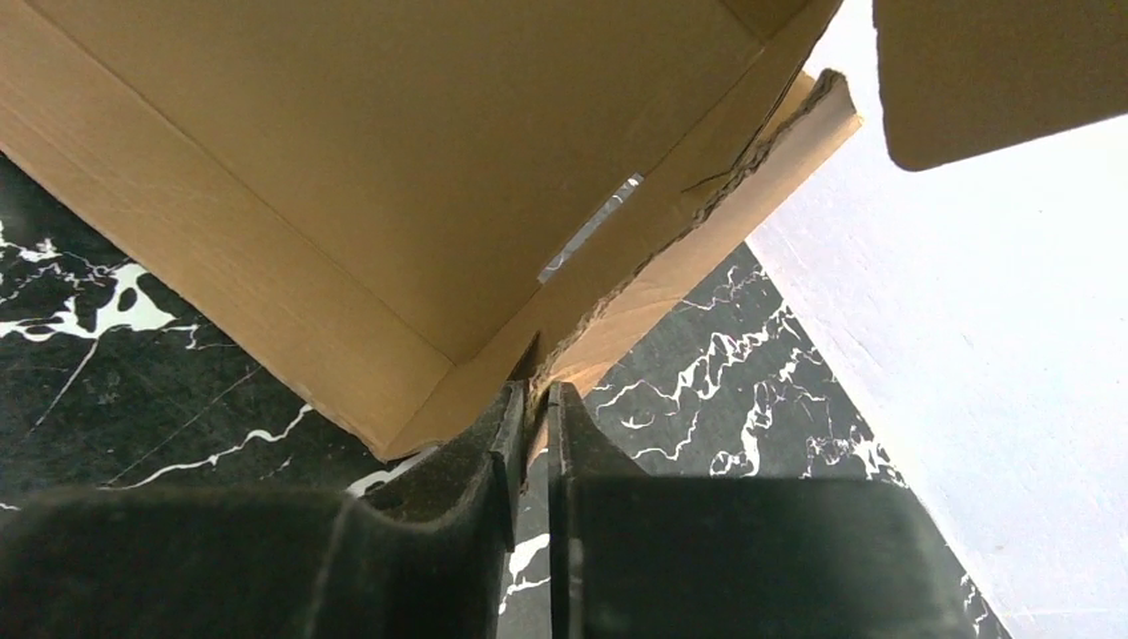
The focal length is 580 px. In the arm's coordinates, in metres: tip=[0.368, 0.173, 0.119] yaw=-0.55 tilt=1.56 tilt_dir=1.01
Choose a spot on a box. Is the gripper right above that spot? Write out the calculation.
Box: pixel (346, 159)
Spot straight below the gripper: (534, 393)
Error right in the picture: about -0.057 m
Error up in the picture: about 0.103 m
Picture right, in the arm's axes = (cos(yaw), sin(yaw)) = (cos(-0.55), sin(-0.55)) = (0.853, -0.523)
Picture up, in the arm's axes = (-sin(yaw), cos(yaw)) = (0.523, 0.853)
Move = error right * picture right + error up * picture up = -0.057 * (0.853, -0.523) + 0.103 * (0.523, 0.853) = (0.005, 0.118) m
Goal = tip + move = (0.368, 0.173) + (0.005, 0.118) = (0.373, 0.291) m
Distance to move = sqrt(0.005^2 + 0.118^2) = 0.118 m
Lined up (within 0.02 m)? 0.118 >= 0.02, so no
